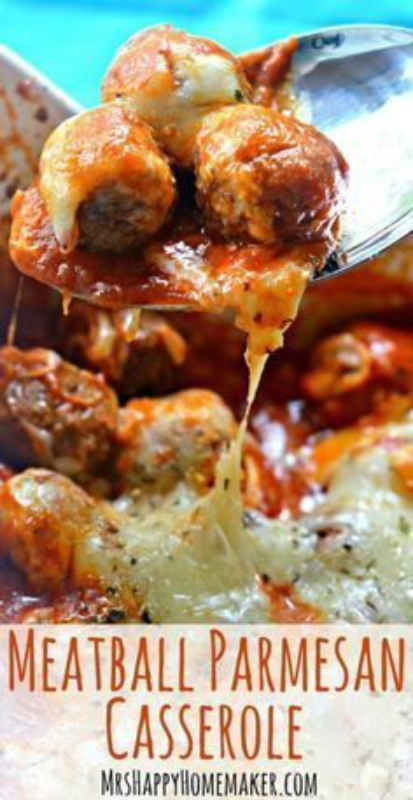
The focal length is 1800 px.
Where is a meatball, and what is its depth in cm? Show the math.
Pixel: (268, 177)
Edges: (198, 139), (338, 214)
Span in pixels = √((338 - 198)² + (214 - 139)²) = 159 px
Actual span ≈ 2.9 cm
Depth = focal length · actual span / span in pixels = 1800 · 2.9 / 159 = 32.8 cm
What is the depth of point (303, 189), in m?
0.330
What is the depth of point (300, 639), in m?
0.370
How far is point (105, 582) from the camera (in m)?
0.368
